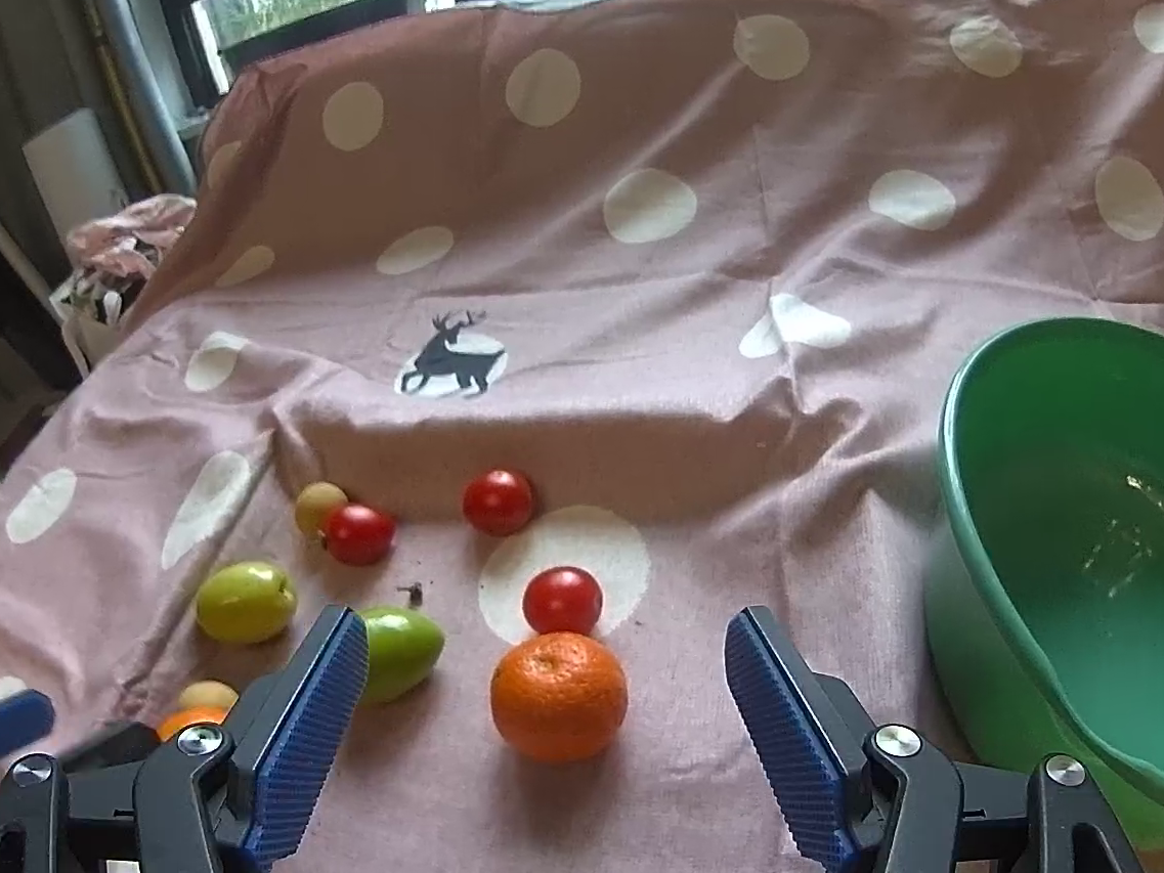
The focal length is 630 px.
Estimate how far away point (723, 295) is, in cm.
36.8
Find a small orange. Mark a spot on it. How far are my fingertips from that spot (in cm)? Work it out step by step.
Where the fingertips would meet: at (552, 623), depth ≈ 12.9 cm
Small orange: at (559, 696), depth ≈ 17.3 cm
Forward = object depth - fingertip depth = 17.3 - 12.9 = 4.4 cm
Right of the fingertips ≈ 0.2 cm
Down from the fingertips ≈ 3.5 cm
Straight-line distance = √(forward² + right² + down²) = √(4.4² + 0.2² + 3.5²) = 5.6 cm
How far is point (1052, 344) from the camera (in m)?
0.185
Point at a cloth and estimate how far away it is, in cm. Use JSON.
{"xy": [651, 237], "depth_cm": 41.5}
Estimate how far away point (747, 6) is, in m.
0.422
